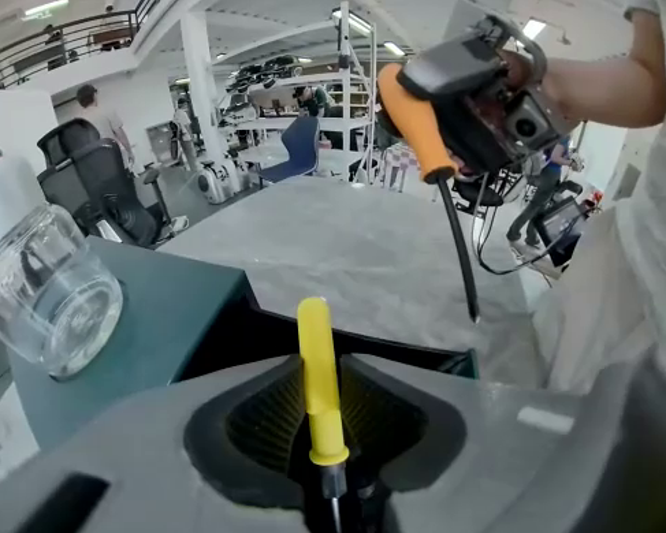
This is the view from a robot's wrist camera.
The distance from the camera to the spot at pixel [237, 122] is 7.0 ft.
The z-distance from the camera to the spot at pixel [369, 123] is 6.0 ft.
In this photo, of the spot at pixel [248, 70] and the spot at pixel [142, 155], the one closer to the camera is the spot at pixel [248, 70].
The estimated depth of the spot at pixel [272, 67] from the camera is 4.8 ft.
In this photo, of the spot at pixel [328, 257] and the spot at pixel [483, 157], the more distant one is the spot at pixel [328, 257].
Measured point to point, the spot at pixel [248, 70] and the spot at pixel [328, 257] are 8.6 ft apart.
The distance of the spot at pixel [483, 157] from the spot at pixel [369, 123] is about 7.2 ft.
